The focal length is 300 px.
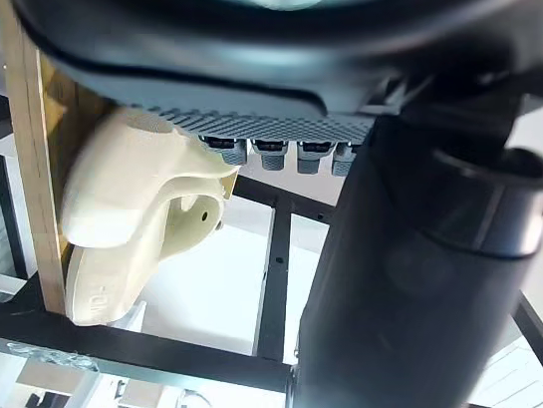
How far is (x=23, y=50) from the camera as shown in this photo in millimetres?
109

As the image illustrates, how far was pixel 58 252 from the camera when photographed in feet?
0.557

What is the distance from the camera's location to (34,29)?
49 millimetres

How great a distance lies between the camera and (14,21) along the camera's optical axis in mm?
103

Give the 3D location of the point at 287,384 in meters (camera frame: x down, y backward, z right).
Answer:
(0.143, -0.233, 0.013)

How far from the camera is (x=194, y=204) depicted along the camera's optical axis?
28.1cm

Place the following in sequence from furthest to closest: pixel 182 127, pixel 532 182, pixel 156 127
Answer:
pixel 156 127, pixel 182 127, pixel 532 182

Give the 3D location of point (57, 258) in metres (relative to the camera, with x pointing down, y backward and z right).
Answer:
(0.030, -0.172, -0.116)

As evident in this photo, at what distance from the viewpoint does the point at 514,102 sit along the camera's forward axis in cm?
3.9

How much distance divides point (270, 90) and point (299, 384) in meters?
0.058

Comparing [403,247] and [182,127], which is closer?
[403,247]

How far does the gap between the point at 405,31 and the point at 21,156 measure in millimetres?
156

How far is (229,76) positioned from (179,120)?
29 millimetres

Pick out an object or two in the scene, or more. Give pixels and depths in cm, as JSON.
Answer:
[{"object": "inner slipper", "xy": [128, 204], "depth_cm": 16.6}]

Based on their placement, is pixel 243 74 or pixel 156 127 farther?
pixel 156 127

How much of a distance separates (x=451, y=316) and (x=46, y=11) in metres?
0.070

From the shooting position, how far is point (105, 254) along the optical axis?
18.8 cm

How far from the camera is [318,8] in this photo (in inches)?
1.47
